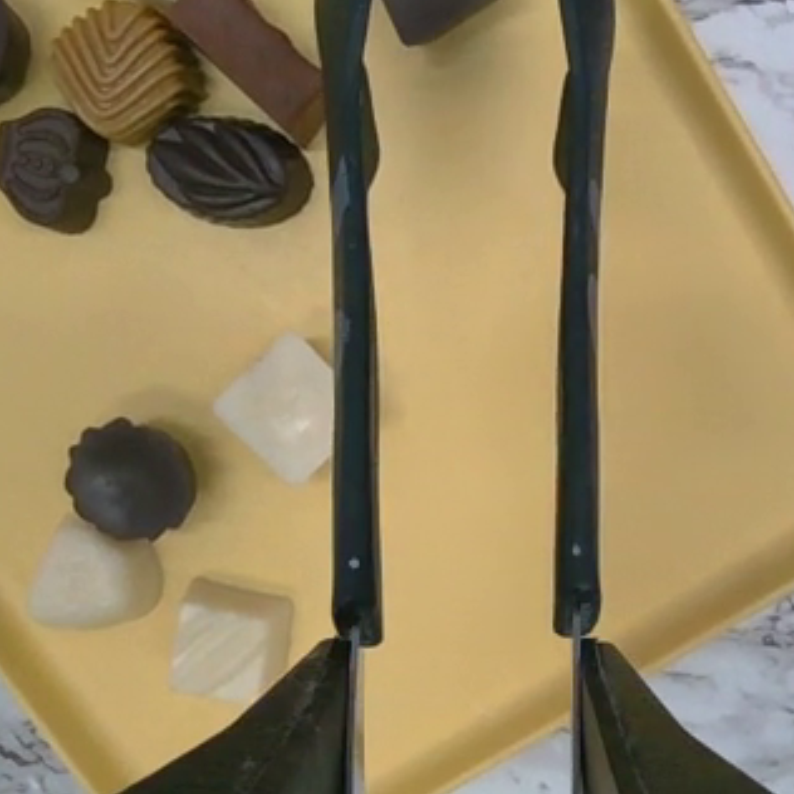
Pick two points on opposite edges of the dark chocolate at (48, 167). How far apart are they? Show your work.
Physical size ≈ 2.4 cm
Edges: (23, 215), (74, 120)
Apparent size = sqrt((74 - 23)^2 + (215 - 120)^2) = 108 px
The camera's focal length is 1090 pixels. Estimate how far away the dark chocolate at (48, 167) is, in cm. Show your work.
Distance = focal length * physical size / apparent size = 1090 * 2.4 / 108 = 24.2 cm
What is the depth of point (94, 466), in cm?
24.8
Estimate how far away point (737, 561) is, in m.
0.270
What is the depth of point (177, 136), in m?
0.239
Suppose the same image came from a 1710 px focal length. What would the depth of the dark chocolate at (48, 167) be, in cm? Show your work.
Distance = focal length * physical size / apparent size = 1710 * 2.4 / 108 = 38.0 cm
